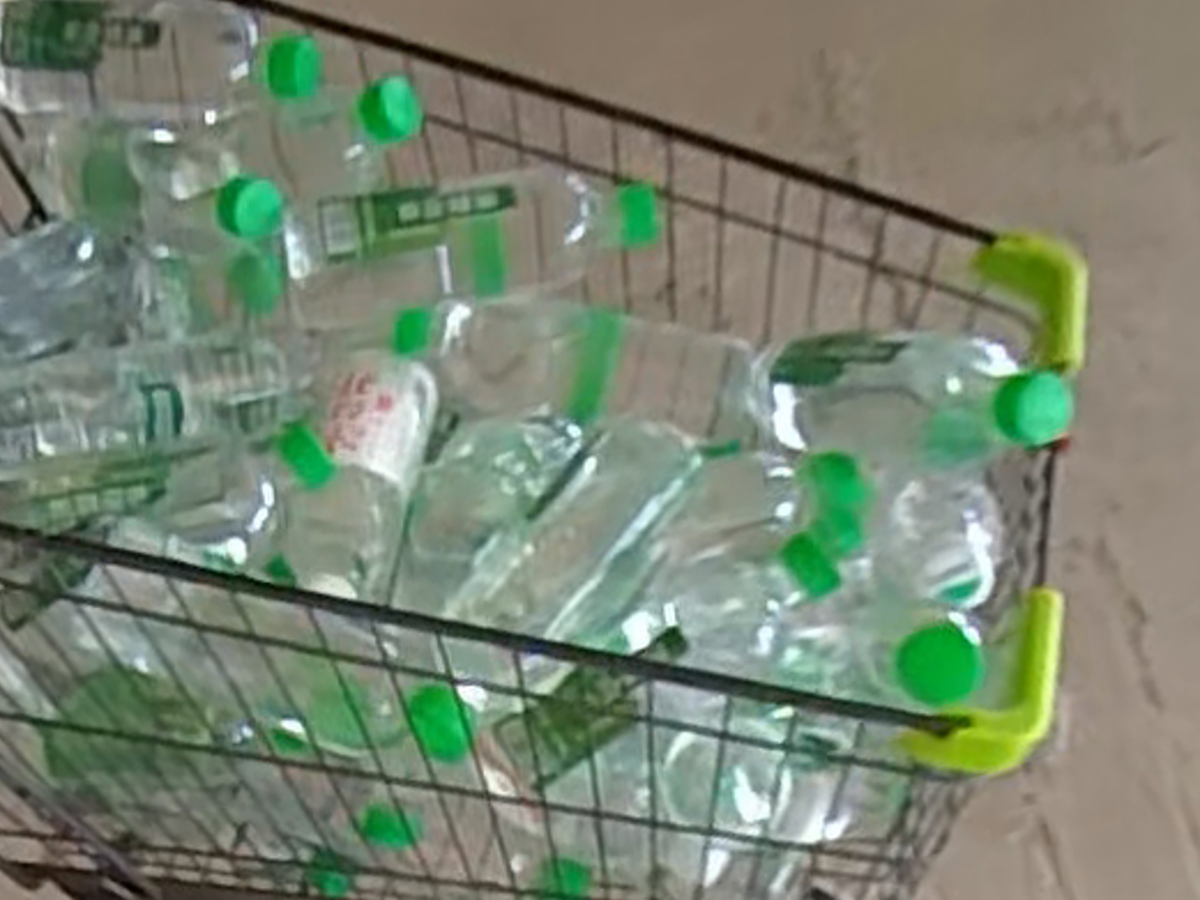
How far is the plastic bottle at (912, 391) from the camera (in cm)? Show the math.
Endpoints: (754, 400), (1073, 400)
Actual size: about 15.7 cm
Size in pixels = 1073 - 754 = 319 px
Focal length: about 1540 px
Depth = focal length * actual size / size in pixels = 1540 * 15.7 / 319 = 75.8 cm
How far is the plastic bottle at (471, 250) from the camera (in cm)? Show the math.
Endpoints: (287, 275), (660, 200)
Actual size: about 20.5 cm
Size in pixels = sqrt((660 - 287)^2 + (275 - 200)^2) = 380 px
Depth = focal length * actual size / size in pixels = 1540 * 20.5 / 380 = 83.1 cm
